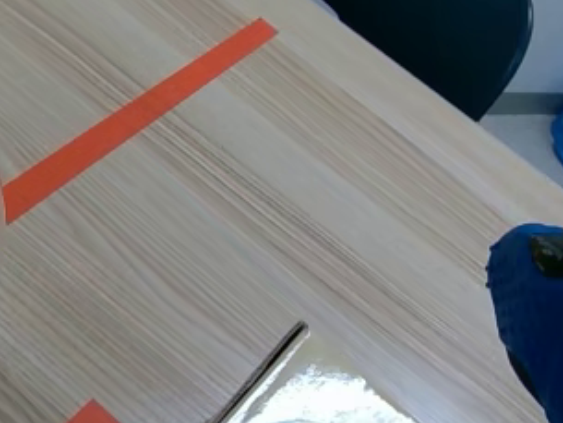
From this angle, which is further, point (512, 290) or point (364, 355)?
point (364, 355)

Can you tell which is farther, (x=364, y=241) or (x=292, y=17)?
(x=292, y=17)

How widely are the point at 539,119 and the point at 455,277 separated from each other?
1544 mm

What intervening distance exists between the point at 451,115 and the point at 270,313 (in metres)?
0.259

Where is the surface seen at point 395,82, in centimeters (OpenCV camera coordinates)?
(9.0, -10.2, 57.5)

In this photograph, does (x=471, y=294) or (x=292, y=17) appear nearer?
(x=471, y=294)

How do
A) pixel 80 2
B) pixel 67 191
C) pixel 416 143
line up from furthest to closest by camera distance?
pixel 416 143
pixel 80 2
pixel 67 191

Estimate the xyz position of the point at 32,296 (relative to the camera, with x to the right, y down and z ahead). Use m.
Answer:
(-0.124, 0.042, 0.355)

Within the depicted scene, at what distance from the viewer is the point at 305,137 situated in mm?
496

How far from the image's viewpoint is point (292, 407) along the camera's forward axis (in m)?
0.252

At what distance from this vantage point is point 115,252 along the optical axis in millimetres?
387

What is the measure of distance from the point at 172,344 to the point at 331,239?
130 mm

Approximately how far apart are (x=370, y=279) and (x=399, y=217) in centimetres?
6.2

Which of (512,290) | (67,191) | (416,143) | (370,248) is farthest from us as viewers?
(416,143)

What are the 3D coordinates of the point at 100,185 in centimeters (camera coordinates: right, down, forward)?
(-10.3, -1.5, 40.9)

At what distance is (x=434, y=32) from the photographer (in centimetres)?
60.8

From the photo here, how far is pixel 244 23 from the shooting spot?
548 mm

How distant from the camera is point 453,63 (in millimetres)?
604

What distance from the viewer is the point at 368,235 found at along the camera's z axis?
1.520 feet

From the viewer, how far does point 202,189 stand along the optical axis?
17.13 inches

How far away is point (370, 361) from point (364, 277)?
0.183 ft

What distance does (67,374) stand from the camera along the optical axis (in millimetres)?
338

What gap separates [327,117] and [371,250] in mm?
112
